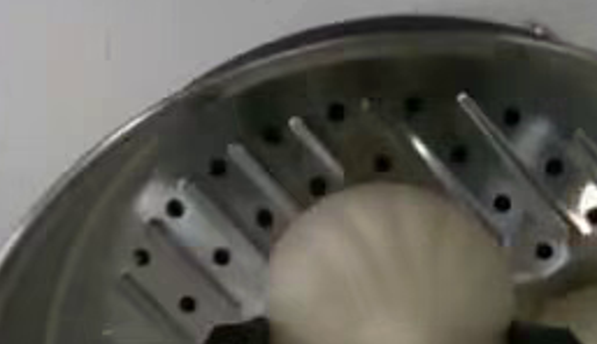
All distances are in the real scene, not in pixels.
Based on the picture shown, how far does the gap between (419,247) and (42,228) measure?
109 mm

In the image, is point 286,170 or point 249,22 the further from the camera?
point 249,22

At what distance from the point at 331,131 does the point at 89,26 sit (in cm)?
19.8

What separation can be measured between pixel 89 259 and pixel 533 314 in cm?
17.0

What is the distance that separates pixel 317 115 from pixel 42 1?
0.21m

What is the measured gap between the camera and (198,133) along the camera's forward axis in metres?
0.28

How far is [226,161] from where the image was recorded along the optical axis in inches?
11.26

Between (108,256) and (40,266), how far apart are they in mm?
50

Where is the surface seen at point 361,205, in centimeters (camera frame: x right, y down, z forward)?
(2.0, 1.0, 23.5)

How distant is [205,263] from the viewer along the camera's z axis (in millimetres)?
297

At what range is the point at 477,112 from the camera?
0.28 metres

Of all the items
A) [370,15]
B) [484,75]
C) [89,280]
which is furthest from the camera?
[370,15]

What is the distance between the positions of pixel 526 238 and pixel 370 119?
0.245ft

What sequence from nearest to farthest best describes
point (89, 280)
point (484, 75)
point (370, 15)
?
point (484, 75)
point (89, 280)
point (370, 15)

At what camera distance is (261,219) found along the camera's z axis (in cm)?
29.3

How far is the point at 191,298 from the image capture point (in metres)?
0.31

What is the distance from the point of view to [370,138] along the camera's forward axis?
0.28 meters

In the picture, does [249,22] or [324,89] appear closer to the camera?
[324,89]

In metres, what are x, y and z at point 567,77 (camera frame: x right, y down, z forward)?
(0.096, -0.034, 0.264)

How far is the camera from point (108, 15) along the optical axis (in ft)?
1.37

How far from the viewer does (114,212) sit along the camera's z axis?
0.29 m

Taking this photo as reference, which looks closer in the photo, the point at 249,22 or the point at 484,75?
the point at 484,75

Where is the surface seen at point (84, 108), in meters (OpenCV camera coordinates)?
(-0.118, -0.036, 0.430)
